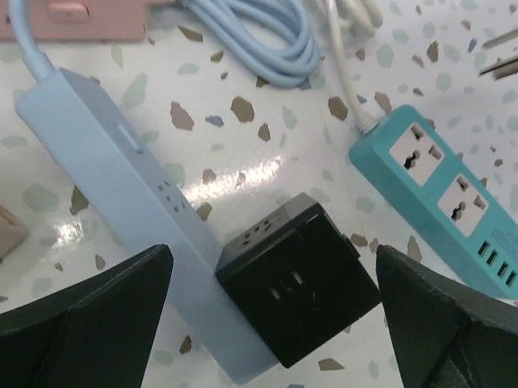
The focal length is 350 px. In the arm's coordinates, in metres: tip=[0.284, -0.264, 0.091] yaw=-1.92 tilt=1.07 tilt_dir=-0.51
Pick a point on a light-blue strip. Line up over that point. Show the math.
Light-blue strip: pixel (115, 193)
Spot straight below the gripper: (267, 253)
Offset right in the image ≈ -0.067 m
Offset up in the image ≈ 0.026 m
Image right, in the arm's axes = (cos(yaw), sin(yaw)) = (cos(-1.92), sin(-1.92)) = (-0.342, -0.940)
Image up, in the arm's axes = (-sin(yaw), cos(yaw)) = (0.940, -0.342)
Move = offset right * image right + offset up * image up = -0.067 * (-0.342, -0.940) + 0.026 * (0.940, -0.342) = (0.047, 0.054) m
Target = tip + move = (0.284, -0.264) + (0.047, 0.054) = (0.331, -0.210) m
Distance to move = sqrt(0.047^2 + 0.054^2) = 0.072 m
Lined up to begin with (within 0.02 m)? 0.072 >= 0.02, so no
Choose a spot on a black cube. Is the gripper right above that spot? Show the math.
Black cube: pixel (297, 289)
Spot straight below the gripper: (267, 253)
Offset right in the image ≈ 0.014 m
Offset up in the image ≈ -0.016 m
Image right, in the arm's axes = (cos(yaw), sin(yaw)) = (cos(-1.92), sin(-1.92)) = (-0.342, -0.940)
Image up, in the arm's axes = (-sin(yaw), cos(yaw)) = (0.940, -0.342)
Move = offset right * image right + offset up * image up = 0.014 * (-0.342, -0.940) + (-0.016) * (0.940, -0.342) = (-0.020, -0.008) m
Target = tip + move = (0.284, -0.264) + (-0.020, -0.008) = (0.264, -0.272) m
Distance to move = sqrt((-0.020)^2 + (-0.008)^2) = 0.022 m
Lined up (within 0.02 m)? 0.022 >= 0.02, so no
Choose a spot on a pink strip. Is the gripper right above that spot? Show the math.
Pink strip: pixel (79, 12)
Spot straight below the gripper: (267, 253)
Offset right in the image ≈ -0.097 m
Offset up in the image ≈ 0.127 m
Image right, in the arm's axes = (cos(yaw), sin(yaw)) = (cos(-1.92), sin(-1.92)) = (-0.342, -0.940)
Image up, in the arm's axes = (-sin(yaw), cos(yaw)) = (0.940, -0.342)
Move = offset right * image right + offset up * image up = -0.097 * (-0.342, -0.940) + 0.127 * (0.940, -0.342) = (0.153, 0.048) m
Target = tip + move = (0.284, -0.264) + (0.153, 0.048) = (0.437, -0.216) m
Distance to move = sqrt(0.153^2 + 0.048^2) = 0.160 m
Lined up (within 0.02 m)? 0.160 >= 0.02, so no
